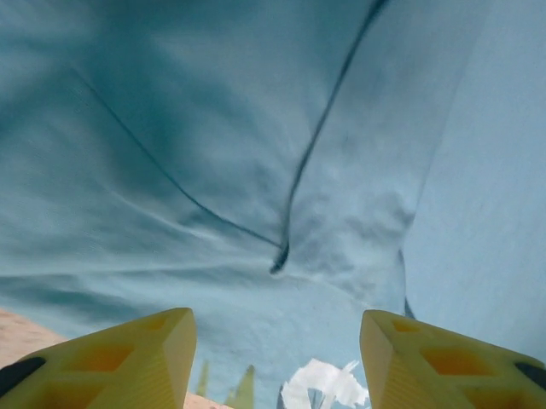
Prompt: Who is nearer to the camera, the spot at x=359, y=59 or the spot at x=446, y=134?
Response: Pretty sure it's the spot at x=359, y=59.

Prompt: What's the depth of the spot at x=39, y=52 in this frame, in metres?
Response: It's roughly 0.092 meters from the lens.

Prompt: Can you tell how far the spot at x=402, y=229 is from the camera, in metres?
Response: The camera is 0.193 meters from the spot at x=402, y=229.

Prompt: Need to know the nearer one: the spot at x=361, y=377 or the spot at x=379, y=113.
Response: The spot at x=379, y=113.

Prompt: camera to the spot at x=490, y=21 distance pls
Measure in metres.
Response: I'd say 0.143 meters.

